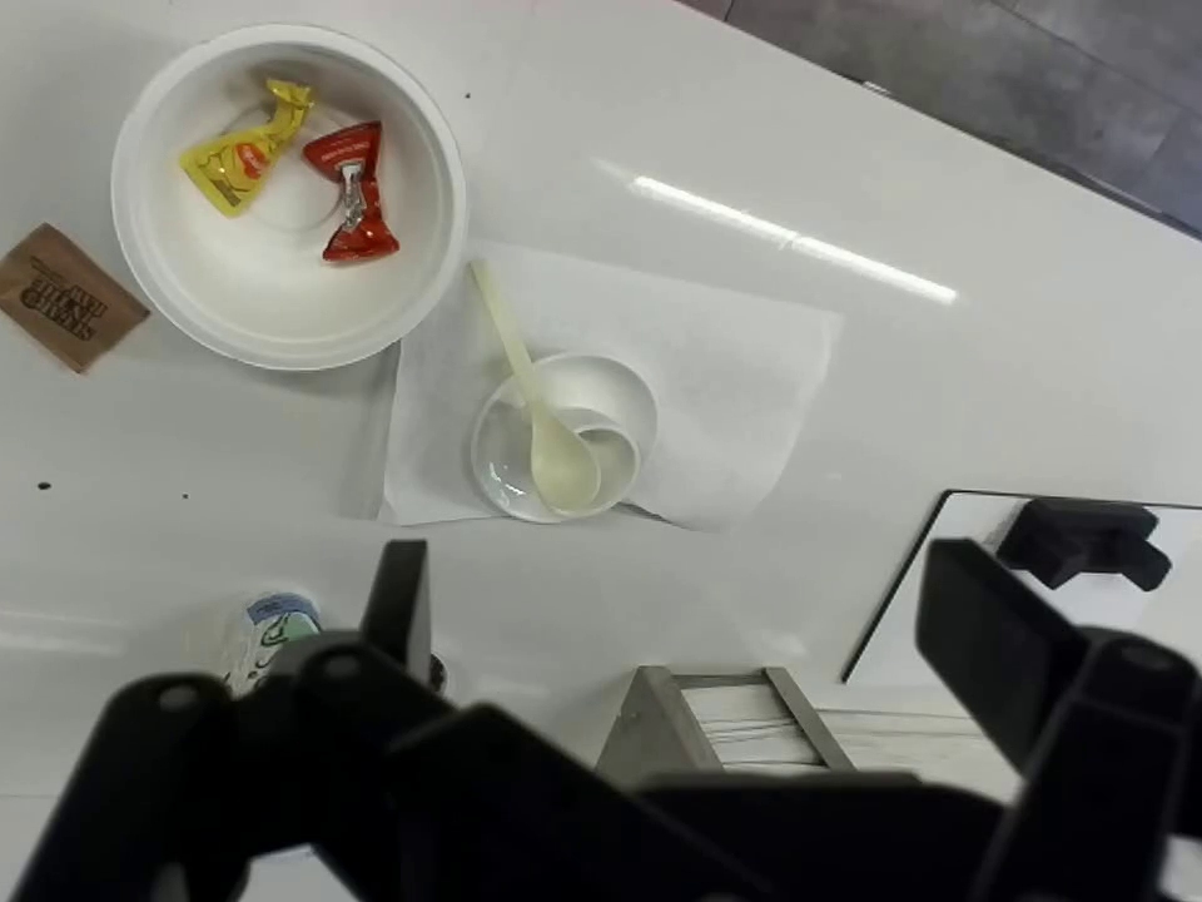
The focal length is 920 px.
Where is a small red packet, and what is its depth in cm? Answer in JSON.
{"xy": [342, 152], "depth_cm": 44.0}
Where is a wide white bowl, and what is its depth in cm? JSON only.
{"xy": [286, 311], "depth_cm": 45.9}
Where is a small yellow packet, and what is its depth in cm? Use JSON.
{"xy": [226, 164], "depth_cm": 42.3}
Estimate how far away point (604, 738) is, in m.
0.757
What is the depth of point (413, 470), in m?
0.558
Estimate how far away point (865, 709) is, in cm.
82.7
